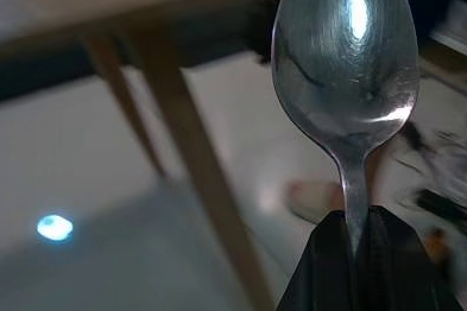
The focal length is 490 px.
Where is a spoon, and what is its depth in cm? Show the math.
Pixel: (345, 46)
Edges: (277, 95), (417, 85)
Apparent size = √((417 − 277)² + (95 − 85)²) = 140 px
True size ≈ 3.7 cm
Distance from the camera = focal length × true size / apparent size = 490 × 3.7 / 140 = 12.9 cm
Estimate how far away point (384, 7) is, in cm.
12.8
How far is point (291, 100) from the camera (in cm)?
12.8
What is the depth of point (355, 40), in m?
0.123
